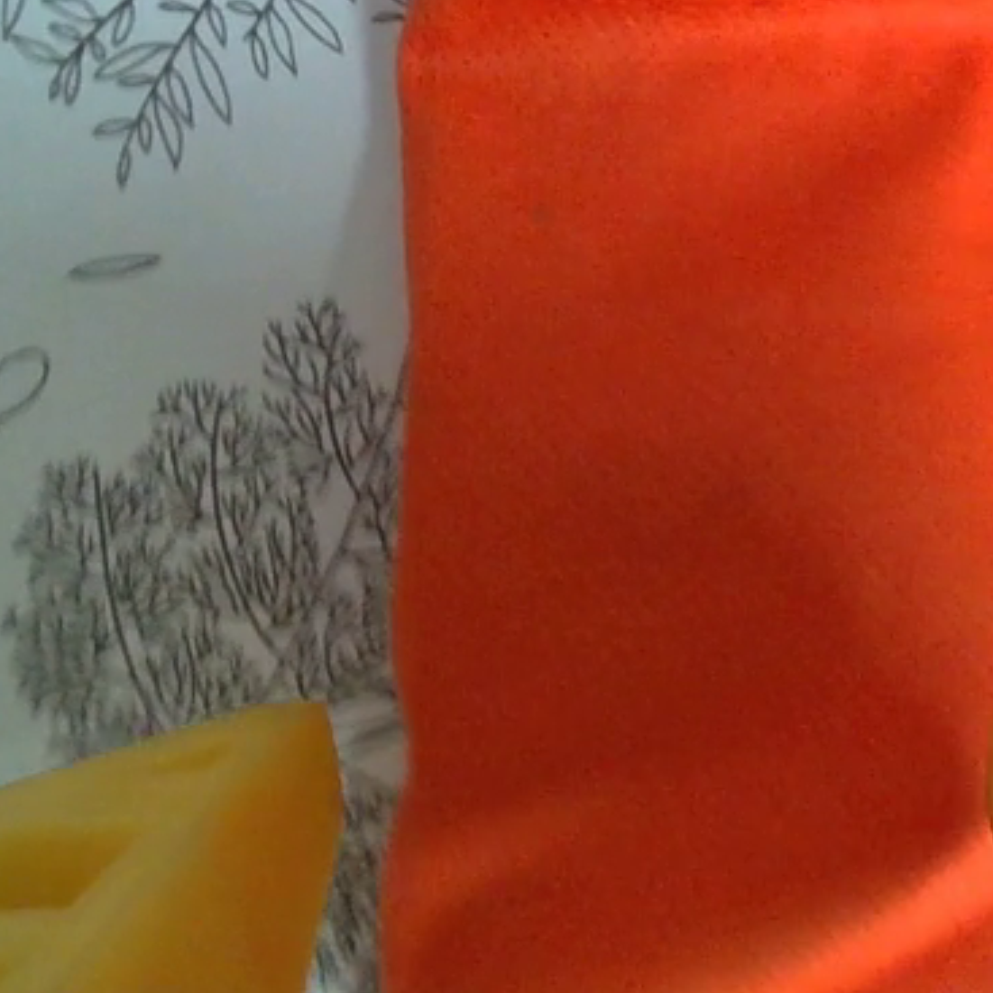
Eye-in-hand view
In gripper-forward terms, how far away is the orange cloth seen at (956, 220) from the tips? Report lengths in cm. 3.9
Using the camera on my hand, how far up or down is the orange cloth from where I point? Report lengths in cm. up by 3.6
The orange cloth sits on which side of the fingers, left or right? right
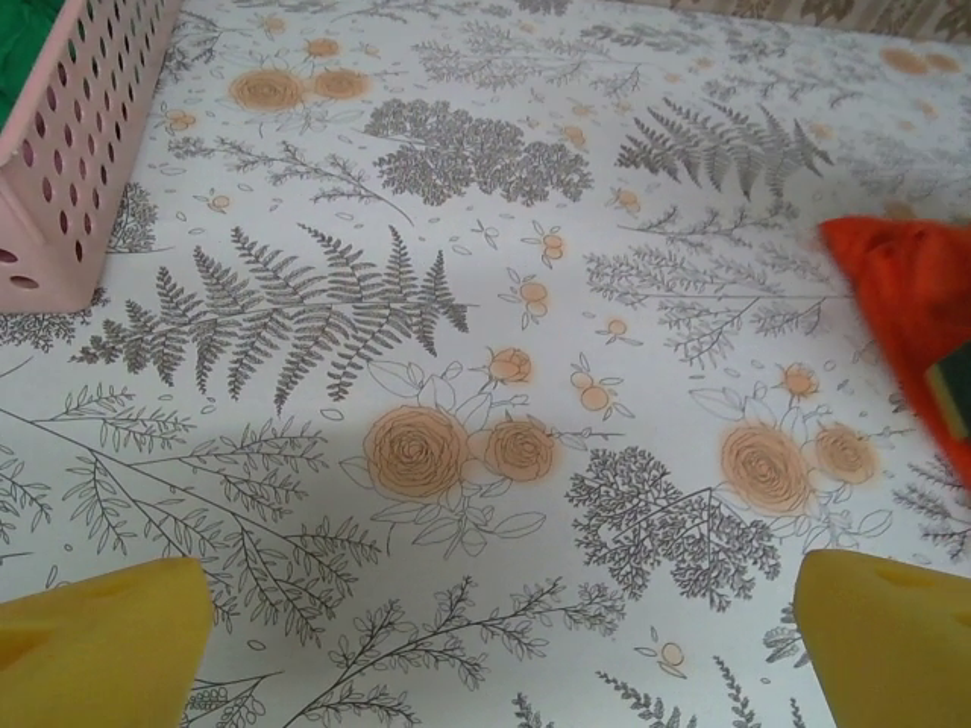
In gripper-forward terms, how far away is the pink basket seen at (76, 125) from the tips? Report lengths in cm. 16.8
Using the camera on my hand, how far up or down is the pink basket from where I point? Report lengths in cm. up by 5.7
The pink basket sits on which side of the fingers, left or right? left
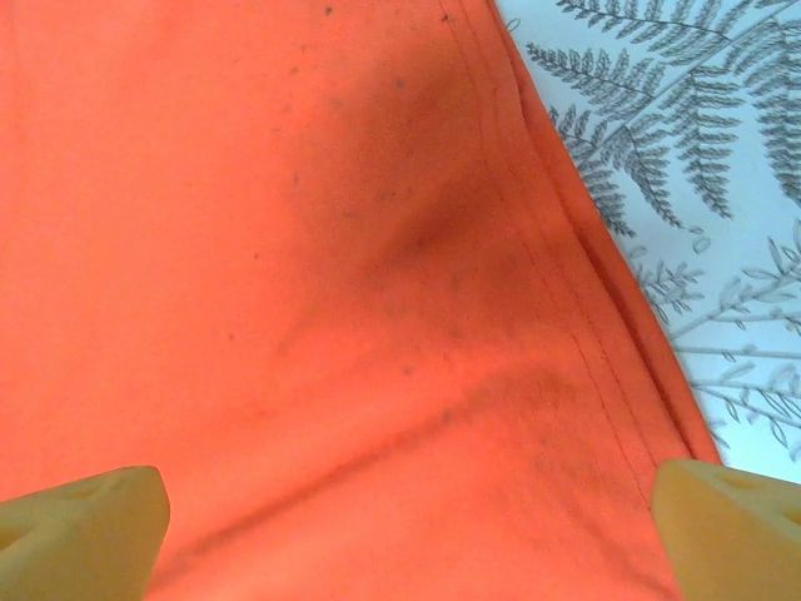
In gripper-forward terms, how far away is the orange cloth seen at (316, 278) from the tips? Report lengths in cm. 10.1
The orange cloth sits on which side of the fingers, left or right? left
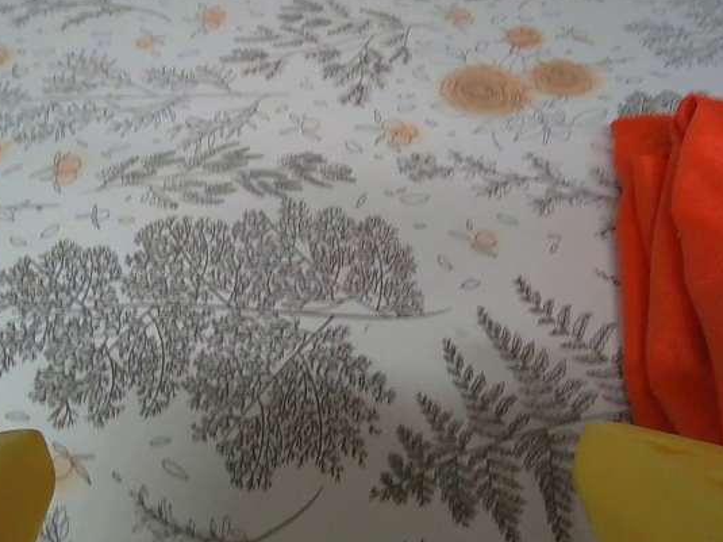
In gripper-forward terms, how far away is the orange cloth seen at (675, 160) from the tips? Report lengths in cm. 9.7
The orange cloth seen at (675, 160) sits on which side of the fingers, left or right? right
